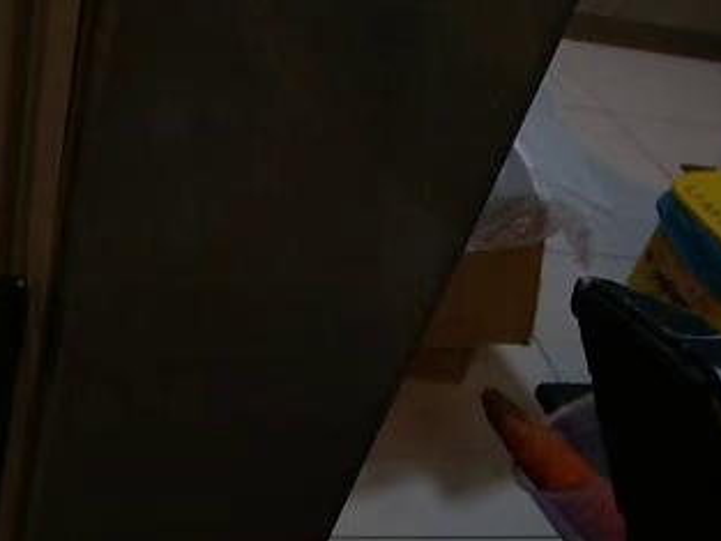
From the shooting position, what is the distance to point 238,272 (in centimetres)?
10.8

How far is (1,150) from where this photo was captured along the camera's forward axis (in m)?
0.097

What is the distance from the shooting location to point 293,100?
3.66 inches

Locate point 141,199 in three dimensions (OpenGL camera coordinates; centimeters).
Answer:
(-2.6, 0.9, -10.8)

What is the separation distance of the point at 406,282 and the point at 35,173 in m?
0.048

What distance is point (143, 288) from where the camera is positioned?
0.387ft

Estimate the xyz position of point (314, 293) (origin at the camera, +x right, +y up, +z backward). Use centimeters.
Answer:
(-0.6, -0.3, -11.3)

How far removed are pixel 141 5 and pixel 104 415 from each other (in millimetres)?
54

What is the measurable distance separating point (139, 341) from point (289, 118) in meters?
0.035

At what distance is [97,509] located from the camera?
0.423 feet

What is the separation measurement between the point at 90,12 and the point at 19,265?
0.036 metres

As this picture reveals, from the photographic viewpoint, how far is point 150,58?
9.5 centimetres

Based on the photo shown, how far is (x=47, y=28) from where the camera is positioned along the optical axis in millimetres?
89

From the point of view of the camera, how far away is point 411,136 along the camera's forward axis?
10.0 centimetres

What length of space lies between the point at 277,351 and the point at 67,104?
41 mm

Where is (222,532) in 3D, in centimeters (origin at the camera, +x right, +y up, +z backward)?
(-2.1, -4.0, -14.1)

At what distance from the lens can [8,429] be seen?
10.0 centimetres
